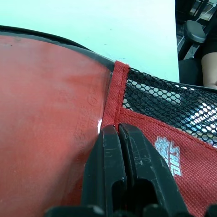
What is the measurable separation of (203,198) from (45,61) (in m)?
0.129

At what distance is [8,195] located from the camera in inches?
3.03

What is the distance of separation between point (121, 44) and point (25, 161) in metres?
0.187

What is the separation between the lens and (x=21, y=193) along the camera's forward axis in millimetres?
79

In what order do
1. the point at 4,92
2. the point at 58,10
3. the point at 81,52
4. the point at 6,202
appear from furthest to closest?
1. the point at 58,10
2. the point at 81,52
3. the point at 4,92
4. the point at 6,202

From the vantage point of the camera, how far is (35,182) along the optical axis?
8.3cm

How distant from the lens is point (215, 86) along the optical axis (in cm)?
70.0

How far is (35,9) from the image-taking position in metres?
0.228

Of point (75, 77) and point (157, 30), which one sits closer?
point (75, 77)

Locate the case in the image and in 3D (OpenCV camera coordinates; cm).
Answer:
[20, 127], at (-4.7, 1.0, 9.5)

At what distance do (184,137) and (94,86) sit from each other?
66 millimetres

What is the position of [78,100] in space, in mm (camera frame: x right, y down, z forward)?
(-19, -5, 115)

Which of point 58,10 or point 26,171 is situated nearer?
point 26,171

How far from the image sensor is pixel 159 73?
0.684ft

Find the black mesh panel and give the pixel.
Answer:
(181, 104)

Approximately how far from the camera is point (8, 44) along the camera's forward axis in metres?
0.133

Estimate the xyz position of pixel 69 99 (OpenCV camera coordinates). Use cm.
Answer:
(-2.5, -0.5, 11.4)

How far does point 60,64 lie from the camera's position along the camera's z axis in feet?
0.430
